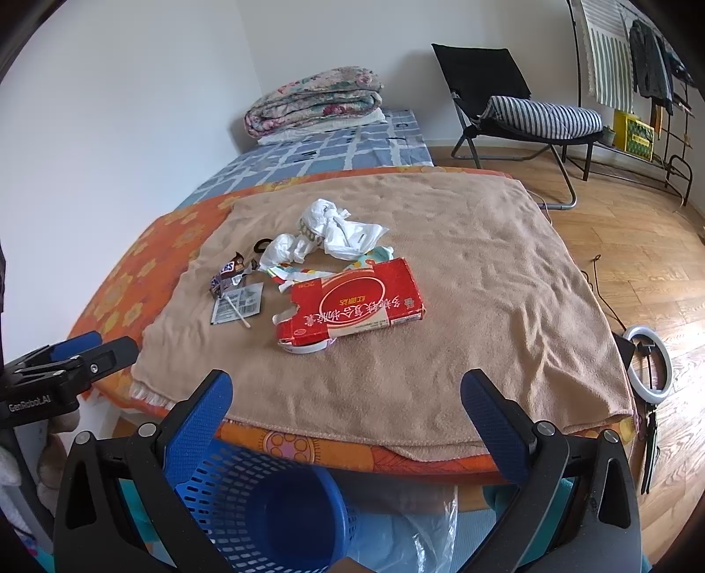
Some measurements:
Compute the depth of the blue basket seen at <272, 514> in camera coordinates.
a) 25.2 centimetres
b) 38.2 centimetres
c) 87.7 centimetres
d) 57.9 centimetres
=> b
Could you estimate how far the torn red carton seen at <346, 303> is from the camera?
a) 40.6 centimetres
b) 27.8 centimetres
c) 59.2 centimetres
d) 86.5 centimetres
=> b
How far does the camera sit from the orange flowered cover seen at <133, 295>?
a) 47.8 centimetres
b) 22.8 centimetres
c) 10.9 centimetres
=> a
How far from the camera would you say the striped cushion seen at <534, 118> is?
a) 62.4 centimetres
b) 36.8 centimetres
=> a
